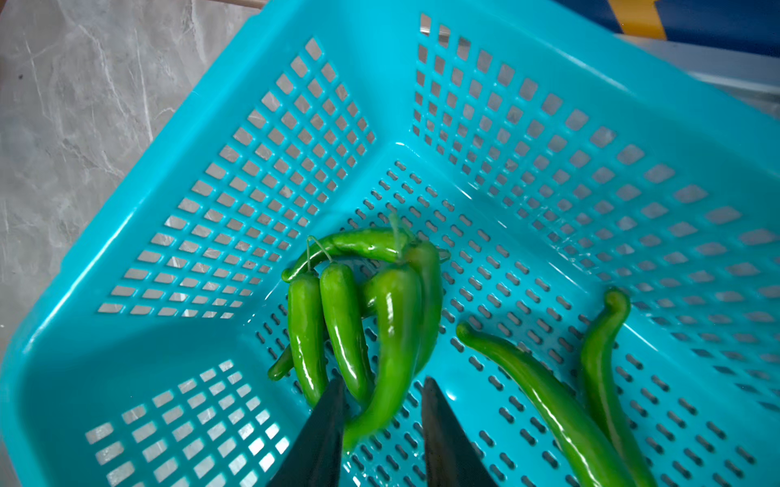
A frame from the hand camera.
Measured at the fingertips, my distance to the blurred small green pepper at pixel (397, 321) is 0.042 m.
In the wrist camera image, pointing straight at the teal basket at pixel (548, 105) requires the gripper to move up.
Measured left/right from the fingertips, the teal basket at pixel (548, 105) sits 0.066 m to the right.
